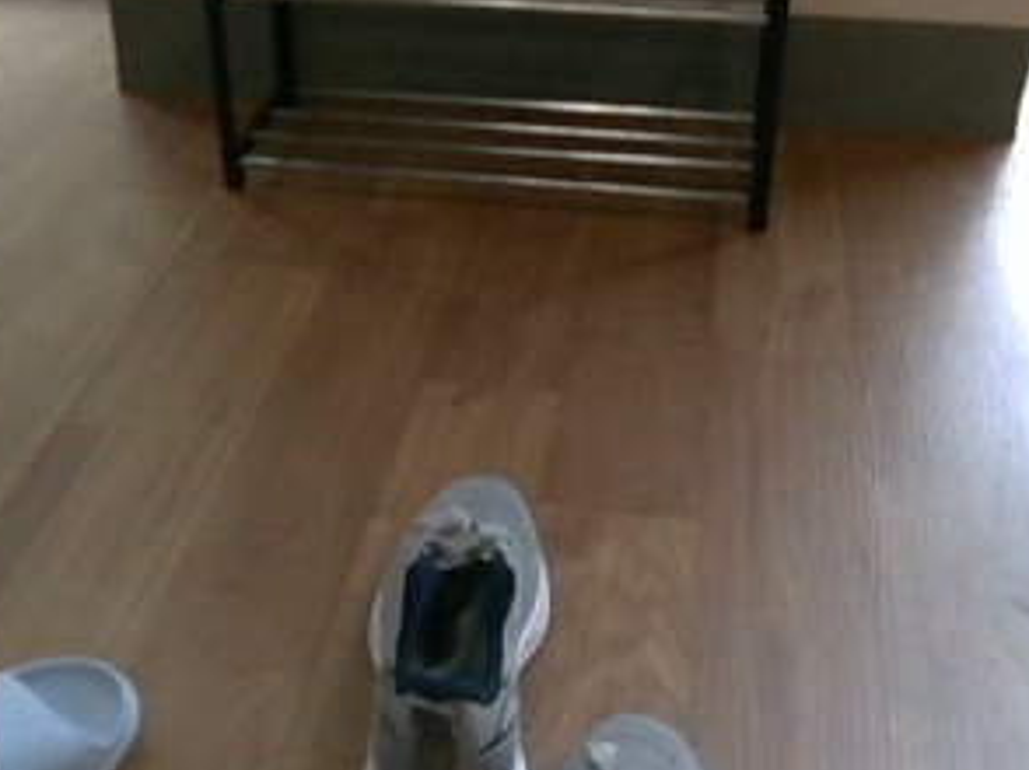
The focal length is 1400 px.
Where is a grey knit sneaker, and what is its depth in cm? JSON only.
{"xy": [463, 603], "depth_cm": 66.4}
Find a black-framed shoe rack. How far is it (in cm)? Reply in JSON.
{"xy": [603, 148], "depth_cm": 145.1}
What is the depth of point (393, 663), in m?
0.684
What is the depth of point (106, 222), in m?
1.286
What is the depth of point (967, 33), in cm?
146.7
